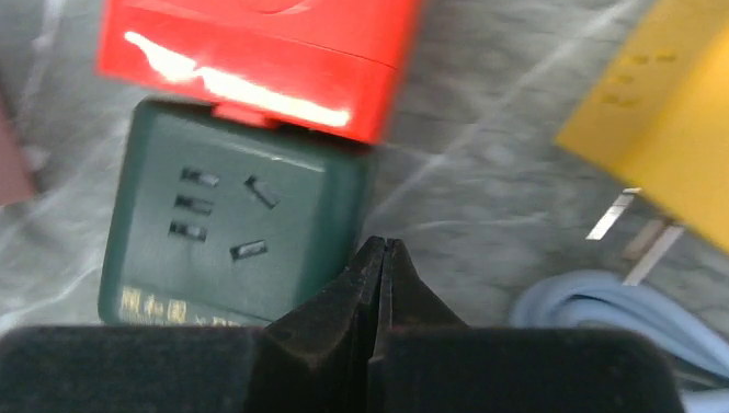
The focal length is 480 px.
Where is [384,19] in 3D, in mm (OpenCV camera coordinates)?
(4, -41, 102)

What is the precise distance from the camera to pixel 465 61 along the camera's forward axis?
5.87 inches

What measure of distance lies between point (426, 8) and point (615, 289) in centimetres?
11.1

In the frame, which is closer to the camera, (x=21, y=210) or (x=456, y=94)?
(x=456, y=94)

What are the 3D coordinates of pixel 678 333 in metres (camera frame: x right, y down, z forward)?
(0.104, 0.042, 0.151)

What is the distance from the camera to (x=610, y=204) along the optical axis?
0.156 metres

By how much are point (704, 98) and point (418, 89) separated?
3.27 inches

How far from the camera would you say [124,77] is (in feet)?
0.363

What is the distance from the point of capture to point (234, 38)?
0.106 meters

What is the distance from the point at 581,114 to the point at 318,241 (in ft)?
0.291

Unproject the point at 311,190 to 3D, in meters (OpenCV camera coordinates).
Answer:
(-0.012, -0.004, 0.112)

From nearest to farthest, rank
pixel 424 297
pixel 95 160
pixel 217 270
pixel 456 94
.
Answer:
pixel 424 297, pixel 217 270, pixel 456 94, pixel 95 160

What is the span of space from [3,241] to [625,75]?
0.725ft

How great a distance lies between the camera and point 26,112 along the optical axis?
17.2 cm

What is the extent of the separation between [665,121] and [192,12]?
0.344 feet

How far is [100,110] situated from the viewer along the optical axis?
0.553ft

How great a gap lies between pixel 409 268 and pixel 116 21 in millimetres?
86

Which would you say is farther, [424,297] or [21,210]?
[21,210]

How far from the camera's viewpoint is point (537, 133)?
0.152 meters

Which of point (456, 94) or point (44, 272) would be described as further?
point (44, 272)

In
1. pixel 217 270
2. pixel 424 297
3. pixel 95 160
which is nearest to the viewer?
pixel 424 297

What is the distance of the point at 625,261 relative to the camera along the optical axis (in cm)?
15.8

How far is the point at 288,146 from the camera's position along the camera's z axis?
0.112 metres
